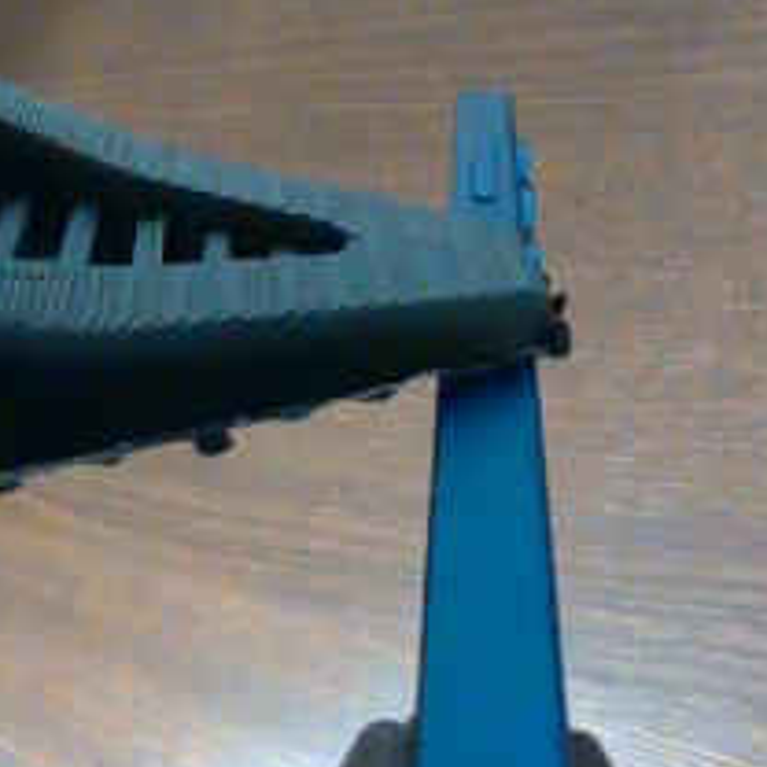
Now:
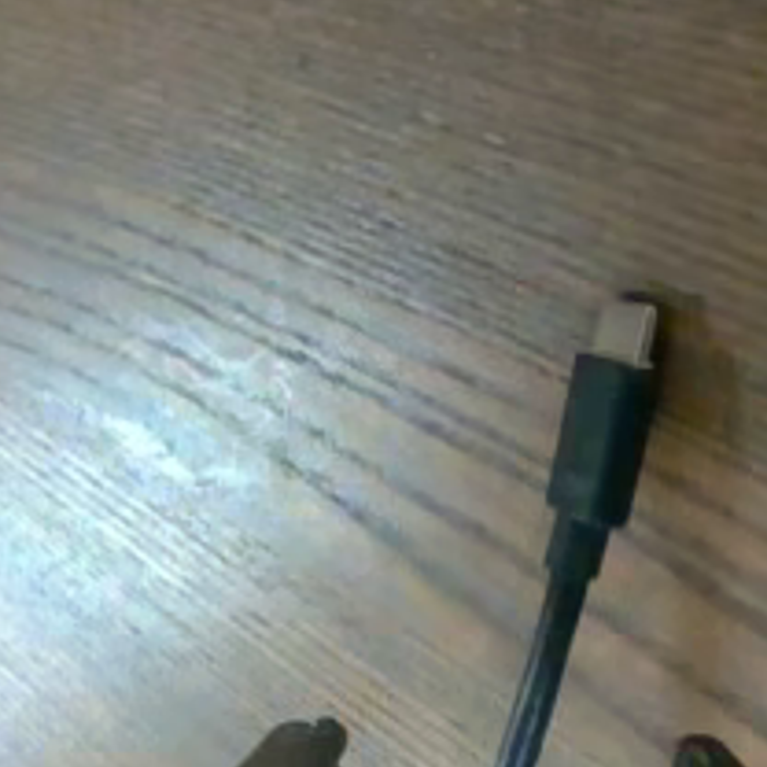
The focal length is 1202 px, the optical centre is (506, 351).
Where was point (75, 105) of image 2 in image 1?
[704, 520]
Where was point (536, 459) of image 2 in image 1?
out of view
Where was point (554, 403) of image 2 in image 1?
out of view
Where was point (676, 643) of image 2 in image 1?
out of view
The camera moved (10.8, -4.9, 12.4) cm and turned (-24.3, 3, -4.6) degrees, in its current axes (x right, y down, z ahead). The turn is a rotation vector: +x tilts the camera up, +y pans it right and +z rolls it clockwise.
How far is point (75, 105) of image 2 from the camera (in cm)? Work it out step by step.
Match in image 1: (704, 520)
Lens distortion: small
Corrected for the turn = (704, 520) rotated by (24.3, -3, 4.6) degrees = (650, 14)
Shift in x = 650 - 75 = 575 px
Pixels from centre = 650 - 506 = 144 px
Depth = (focal length · move right - pixels from centre · move ahead) / shift = (1202 · 10.8 - 144 · 12.4) / 575 = (12981.6 - 1785.6) / 575 = 11196 / 575 = 19.5 cm
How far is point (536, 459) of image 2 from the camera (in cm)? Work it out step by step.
Match in image 1: out of view, so can't triangulate
Depth ≈ 15.0 cm
